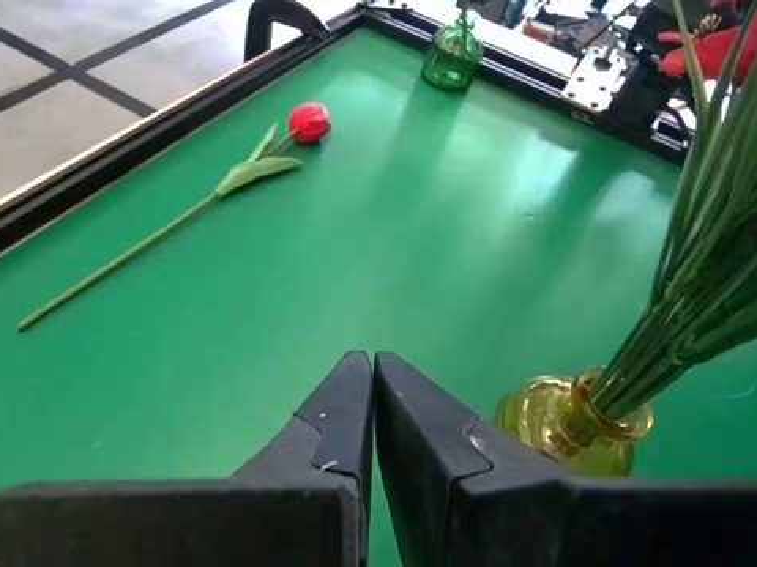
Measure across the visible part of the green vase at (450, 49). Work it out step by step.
Physical size ≈ 5.7 cm
Edges: (433, 42), (478, 61)
Size in the image = √((478 − 433)² + (61 − 42)²) = 49 px
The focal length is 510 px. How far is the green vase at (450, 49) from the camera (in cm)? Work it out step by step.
Distance = focal length × physical size ÷ size in the image = 510 × 5.7 ÷ 49 = 59.3 cm
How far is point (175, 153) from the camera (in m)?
0.46
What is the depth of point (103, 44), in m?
2.11
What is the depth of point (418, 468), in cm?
7.1
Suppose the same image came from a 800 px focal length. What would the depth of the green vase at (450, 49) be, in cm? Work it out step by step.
Distance = focal length × physical size ÷ size in the image = 800 × 5.7 ÷ 49 = 93.1 cm
